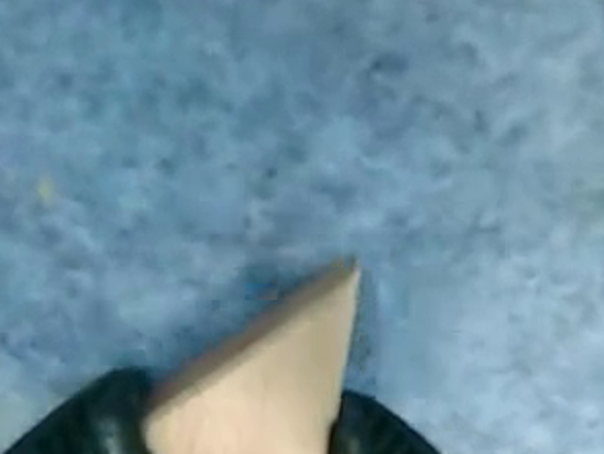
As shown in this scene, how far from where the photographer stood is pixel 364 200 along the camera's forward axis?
4.23 inches

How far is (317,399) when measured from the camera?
107 millimetres

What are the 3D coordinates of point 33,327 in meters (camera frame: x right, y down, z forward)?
(-0.033, 0.012, 0.113)

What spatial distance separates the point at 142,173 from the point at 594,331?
58 millimetres

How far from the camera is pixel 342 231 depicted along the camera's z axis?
0.357 ft

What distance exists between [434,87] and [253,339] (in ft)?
0.116

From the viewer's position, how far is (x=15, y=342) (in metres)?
0.114

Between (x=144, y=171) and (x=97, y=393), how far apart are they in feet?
0.092

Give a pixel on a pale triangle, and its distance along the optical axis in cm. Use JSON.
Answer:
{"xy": [255, 407], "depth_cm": 10.7}

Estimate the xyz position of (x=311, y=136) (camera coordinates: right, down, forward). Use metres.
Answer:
(0.001, -0.010, 0.104)

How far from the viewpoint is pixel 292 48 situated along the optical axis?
100 millimetres

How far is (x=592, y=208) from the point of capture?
10.8 centimetres

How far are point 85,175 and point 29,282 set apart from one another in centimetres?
1.6

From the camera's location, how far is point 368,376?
0.116 m

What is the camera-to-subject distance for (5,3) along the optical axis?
0.097 metres
